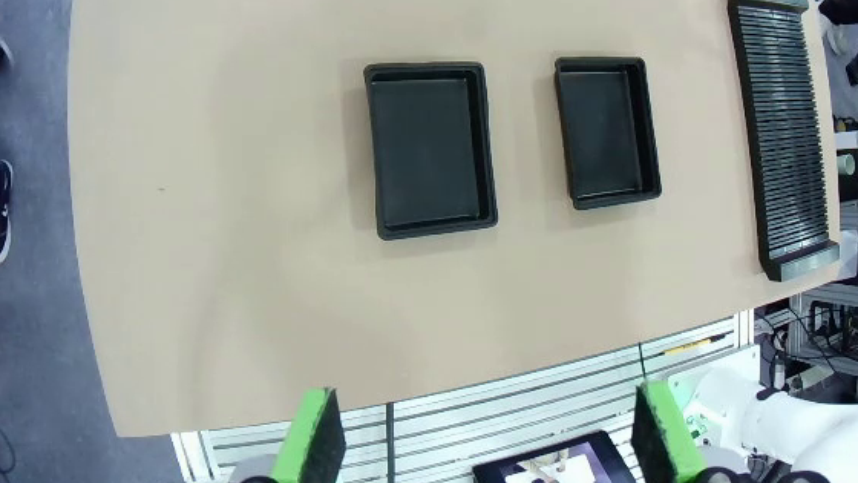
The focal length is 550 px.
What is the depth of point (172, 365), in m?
0.532
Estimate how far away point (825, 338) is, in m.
1.885
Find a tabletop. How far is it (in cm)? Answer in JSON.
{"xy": [229, 160], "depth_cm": 54.7}
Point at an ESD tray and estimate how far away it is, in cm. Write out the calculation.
Position in the image: (429, 144)
Edges: (422, 63), (438, 234)
Span in pixels = √((438 - 422)² + (234 - 63)²) = 172 px
True span ≈ 19.1 cm
Depth = focal length · true span / span in pixels = 550 · 19.1 / 172 = 61.1 cm
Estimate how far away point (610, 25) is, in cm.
70.6
